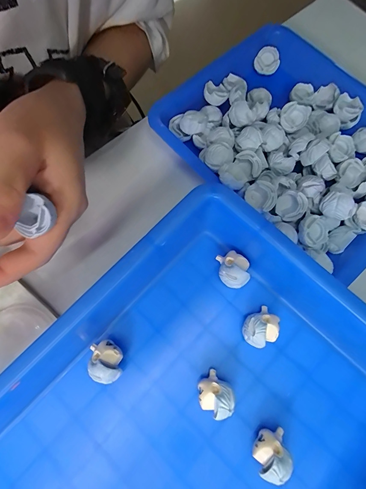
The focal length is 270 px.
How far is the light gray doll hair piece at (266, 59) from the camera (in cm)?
27.1
